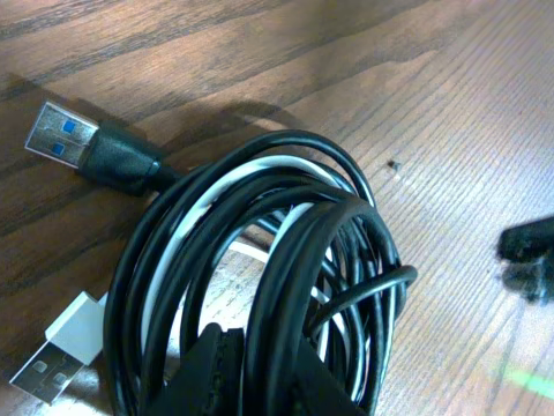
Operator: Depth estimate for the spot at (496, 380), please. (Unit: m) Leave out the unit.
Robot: 0.245
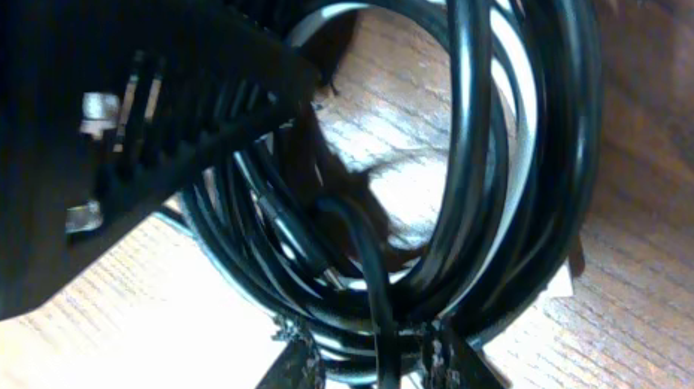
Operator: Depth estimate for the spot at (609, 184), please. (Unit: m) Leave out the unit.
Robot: 0.107
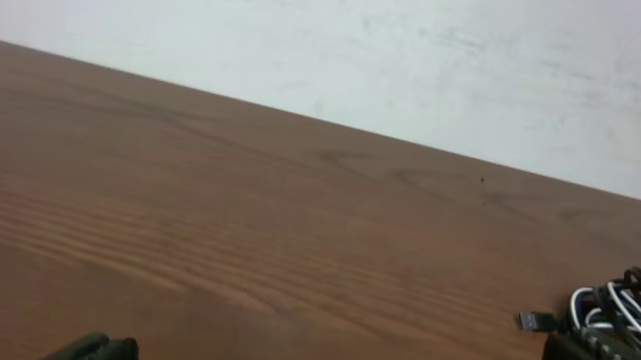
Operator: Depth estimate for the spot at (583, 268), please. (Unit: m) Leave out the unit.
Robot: 0.433
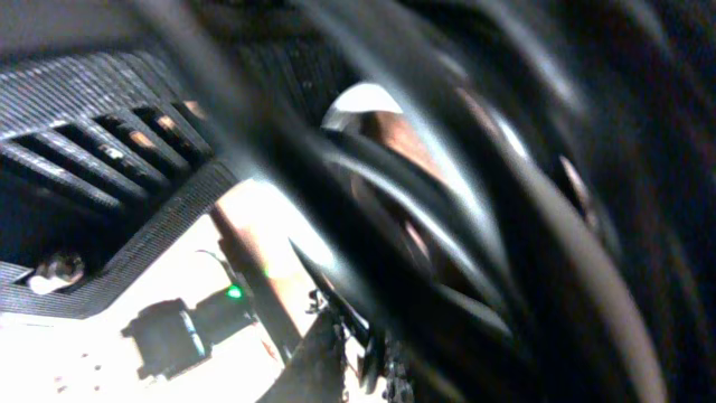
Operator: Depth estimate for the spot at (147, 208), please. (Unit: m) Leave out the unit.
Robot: 0.069
